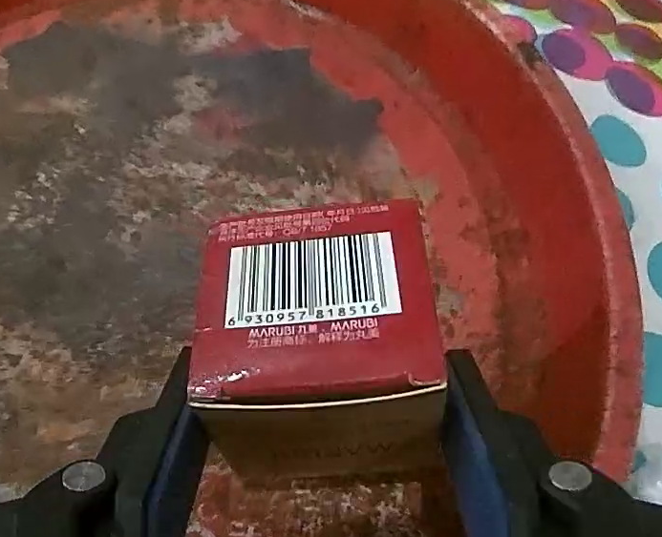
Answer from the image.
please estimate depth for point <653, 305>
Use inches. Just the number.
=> 6.4
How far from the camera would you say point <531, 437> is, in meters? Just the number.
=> 0.091
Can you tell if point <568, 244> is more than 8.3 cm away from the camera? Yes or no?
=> Yes.
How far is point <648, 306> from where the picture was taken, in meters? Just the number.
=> 0.163
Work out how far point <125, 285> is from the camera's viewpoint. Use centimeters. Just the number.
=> 16.4
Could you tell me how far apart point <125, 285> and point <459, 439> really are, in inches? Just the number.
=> 4.2
